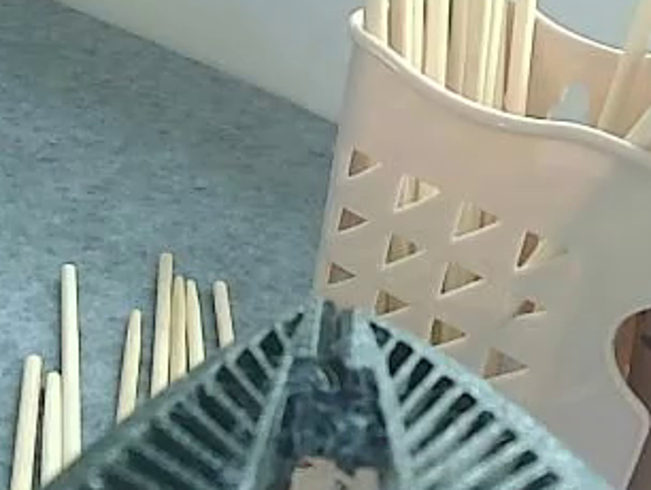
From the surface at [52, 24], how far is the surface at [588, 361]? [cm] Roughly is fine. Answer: 48 cm
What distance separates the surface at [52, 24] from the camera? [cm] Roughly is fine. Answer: 60 cm
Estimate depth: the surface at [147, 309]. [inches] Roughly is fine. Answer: 15 in
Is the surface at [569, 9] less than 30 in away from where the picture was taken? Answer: yes
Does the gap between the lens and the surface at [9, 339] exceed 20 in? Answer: no
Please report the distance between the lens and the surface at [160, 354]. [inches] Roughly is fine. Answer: 14 in
